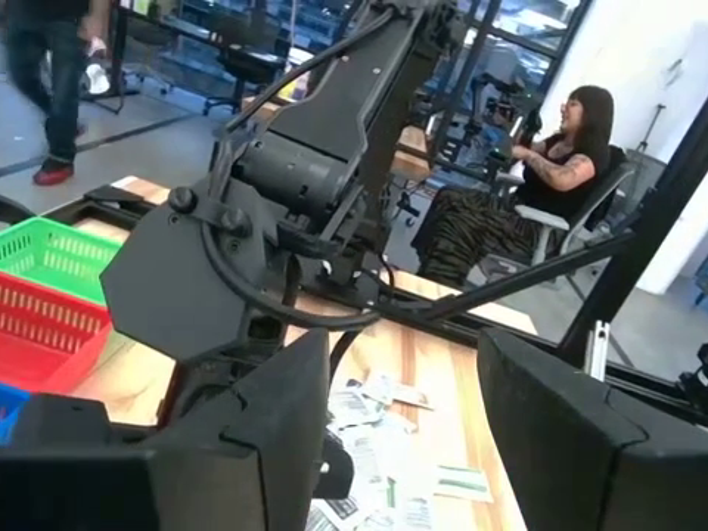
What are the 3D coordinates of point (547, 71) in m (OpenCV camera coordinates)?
(1.653, -1.653, 4.031)

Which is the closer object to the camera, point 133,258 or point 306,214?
point 133,258

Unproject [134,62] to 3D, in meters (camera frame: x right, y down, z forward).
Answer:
(-1.998, -1.851, 4.382)

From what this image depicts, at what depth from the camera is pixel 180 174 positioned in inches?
125.50

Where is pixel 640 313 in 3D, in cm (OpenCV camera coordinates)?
(214.0, 35.7, 349.7)

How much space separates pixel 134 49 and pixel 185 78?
1.576 feet

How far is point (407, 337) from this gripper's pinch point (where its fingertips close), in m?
0.566

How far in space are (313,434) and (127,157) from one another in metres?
3.504

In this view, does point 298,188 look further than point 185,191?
Yes

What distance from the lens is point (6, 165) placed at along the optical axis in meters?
2.582

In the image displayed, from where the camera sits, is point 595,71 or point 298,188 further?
point 595,71

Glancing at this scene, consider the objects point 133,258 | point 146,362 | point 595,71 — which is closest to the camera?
point 133,258

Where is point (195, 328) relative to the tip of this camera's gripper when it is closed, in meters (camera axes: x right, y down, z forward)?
(-0.075, 0.005, 0.081)

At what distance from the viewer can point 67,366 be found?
0.355m

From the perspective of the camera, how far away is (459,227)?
7.943 ft

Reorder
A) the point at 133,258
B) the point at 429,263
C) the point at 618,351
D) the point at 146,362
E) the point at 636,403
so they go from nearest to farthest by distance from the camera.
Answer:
1. the point at 636,403
2. the point at 133,258
3. the point at 146,362
4. the point at 429,263
5. the point at 618,351

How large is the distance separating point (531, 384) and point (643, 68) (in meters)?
4.534

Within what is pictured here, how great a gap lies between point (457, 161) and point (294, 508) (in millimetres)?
2710

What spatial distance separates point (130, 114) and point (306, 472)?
450.3 cm

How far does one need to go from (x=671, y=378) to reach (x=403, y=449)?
288.1 cm

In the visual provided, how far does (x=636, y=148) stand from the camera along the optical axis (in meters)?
3.944

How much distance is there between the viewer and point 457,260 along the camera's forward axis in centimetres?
244.8

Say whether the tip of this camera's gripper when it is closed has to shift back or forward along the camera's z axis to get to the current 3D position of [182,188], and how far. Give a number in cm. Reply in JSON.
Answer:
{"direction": "forward", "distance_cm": 8.9}

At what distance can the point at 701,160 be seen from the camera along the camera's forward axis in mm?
564

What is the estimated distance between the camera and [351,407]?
1.623 feet

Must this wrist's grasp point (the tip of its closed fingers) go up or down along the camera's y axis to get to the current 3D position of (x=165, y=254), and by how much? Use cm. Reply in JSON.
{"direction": "up", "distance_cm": 2.5}

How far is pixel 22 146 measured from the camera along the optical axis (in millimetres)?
2854
